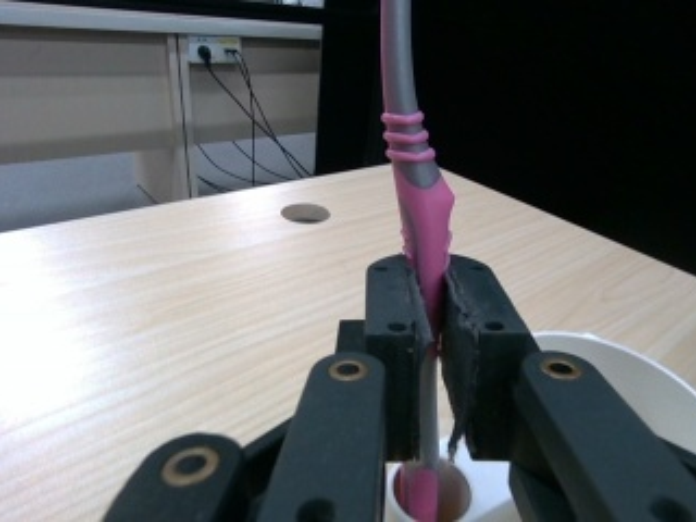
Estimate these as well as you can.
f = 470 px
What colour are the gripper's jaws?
The gripper's jaws are black.
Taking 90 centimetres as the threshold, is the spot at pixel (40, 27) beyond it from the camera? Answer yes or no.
yes
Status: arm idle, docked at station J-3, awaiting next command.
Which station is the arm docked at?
Station J-3.
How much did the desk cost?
I can't tell from the photo.
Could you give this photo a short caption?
A robot gripper holds a slender handled item upright above a wooden desk.
